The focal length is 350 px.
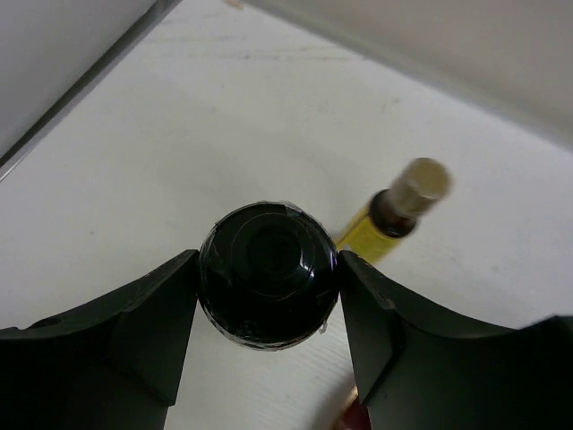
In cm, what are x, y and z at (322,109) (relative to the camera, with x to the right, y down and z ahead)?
(4.9, -12.7, 40.3)

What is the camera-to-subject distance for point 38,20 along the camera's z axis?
0.351 meters

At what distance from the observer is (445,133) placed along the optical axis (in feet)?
1.356

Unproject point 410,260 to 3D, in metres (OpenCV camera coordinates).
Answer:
(0.128, 0.040, 0.342)

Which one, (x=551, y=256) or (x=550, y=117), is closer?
(x=551, y=256)

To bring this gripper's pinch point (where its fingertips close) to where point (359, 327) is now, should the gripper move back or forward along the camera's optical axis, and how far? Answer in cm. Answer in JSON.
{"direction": "back", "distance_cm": 3.9}

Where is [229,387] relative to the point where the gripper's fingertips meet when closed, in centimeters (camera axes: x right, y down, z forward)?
(-3.6, 11.8, 12.9)

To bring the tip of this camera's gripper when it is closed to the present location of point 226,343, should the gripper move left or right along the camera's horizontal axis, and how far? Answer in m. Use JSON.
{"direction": "left", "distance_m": 0.040}

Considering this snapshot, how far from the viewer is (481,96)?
1.525 feet

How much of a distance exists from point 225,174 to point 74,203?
14.2 cm

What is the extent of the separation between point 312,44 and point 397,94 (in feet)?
0.409

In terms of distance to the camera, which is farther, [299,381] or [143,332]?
[299,381]

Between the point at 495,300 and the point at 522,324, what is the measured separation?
0.032 metres

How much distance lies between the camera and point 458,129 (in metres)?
0.419

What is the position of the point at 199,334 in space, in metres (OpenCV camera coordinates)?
(-0.068, 0.096, 0.291)

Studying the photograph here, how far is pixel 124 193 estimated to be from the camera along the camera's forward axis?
331mm

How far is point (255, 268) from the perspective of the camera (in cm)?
12.7

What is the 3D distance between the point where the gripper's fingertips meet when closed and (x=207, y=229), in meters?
0.189

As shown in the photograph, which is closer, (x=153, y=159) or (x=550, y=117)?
(x=153, y=159)

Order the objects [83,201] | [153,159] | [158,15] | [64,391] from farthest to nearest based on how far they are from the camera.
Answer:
1. [158,15]
2. [153,159]
3. [83,201]
4. [64,391]

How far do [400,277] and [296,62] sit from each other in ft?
0.925

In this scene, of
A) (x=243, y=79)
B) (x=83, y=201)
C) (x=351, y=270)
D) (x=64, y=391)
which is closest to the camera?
(x=64, y=391)

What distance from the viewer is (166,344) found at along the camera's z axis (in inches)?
4.24

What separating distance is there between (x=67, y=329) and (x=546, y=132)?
1.867 feet

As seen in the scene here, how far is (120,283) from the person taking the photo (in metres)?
0.299

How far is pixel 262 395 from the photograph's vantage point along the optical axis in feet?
0.917

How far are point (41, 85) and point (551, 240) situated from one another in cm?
58.6
